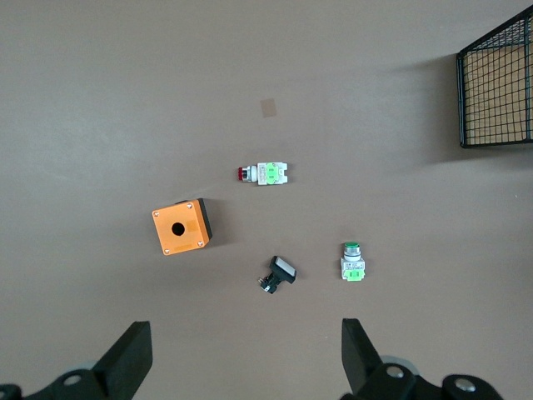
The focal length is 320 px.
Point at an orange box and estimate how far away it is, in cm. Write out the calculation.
Pixel: (181, 222)
Endpoints: (157, 233), (207, 220)
Apparent size = sqrt((207 - 157)**2 + (233 - 220)**2) = 52 px
Actual size ~ 8.4 cm
Depth = focal length * actual size / apparent size = 320 * 8.4 / 52 = 51.7 cm
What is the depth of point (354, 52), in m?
0.533
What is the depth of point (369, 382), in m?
0.100
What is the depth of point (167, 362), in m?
0.626
